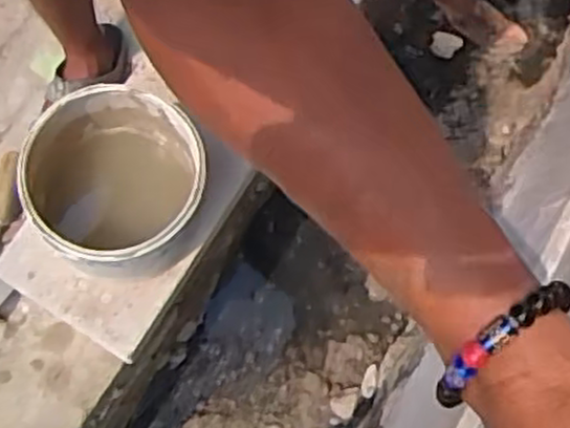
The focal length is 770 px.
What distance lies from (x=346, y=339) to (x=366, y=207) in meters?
1.09

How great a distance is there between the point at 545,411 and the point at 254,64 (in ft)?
0.53

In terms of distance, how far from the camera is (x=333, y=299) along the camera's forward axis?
54.38 inches

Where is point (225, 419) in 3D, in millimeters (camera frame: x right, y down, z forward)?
(-100, 335, 1291)

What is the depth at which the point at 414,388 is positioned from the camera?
92.5 centimetres

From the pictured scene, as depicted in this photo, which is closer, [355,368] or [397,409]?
[397,409]

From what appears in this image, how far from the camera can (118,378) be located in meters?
1.00

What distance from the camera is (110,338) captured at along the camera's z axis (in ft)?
2.79

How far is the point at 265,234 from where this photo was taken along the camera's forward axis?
1.38 m

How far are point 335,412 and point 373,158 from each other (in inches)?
41.84

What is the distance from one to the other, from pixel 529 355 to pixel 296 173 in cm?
10.5

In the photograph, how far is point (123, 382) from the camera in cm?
103.3

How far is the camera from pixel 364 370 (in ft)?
4.36

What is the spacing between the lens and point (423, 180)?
0.944 ft

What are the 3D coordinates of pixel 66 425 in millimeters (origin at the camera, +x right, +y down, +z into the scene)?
(-266, 256, 934)

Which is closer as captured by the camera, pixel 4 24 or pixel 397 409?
pixel 397 409

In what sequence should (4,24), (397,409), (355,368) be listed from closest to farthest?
(397,409)
(4,24)
(355,368)

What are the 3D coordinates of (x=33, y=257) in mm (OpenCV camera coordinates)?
(-287, 50, 861)

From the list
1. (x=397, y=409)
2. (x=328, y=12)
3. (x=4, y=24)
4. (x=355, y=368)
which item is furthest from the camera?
(x=355, y=368)

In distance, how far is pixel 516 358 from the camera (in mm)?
258

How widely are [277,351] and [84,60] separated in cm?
59.6

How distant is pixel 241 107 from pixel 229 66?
17mm
